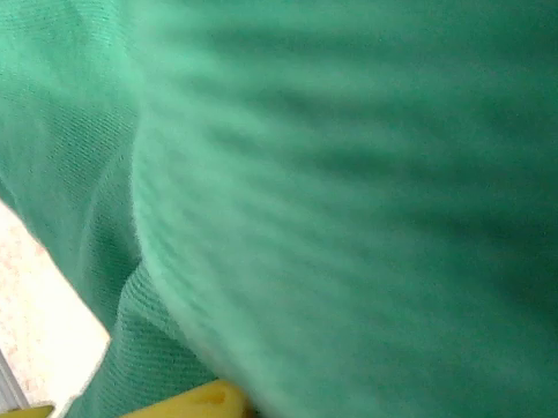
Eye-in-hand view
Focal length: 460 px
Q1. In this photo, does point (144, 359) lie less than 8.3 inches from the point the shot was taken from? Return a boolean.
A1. True

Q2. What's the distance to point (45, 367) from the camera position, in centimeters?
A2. 36.2 centimeters.

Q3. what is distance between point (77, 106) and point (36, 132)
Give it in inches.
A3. 1.4 inches.

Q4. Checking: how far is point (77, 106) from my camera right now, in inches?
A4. 6.4 inches.

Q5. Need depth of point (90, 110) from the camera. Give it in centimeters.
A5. 15.7 centimeters.

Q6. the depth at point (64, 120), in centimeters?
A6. 16.9 centimeters.

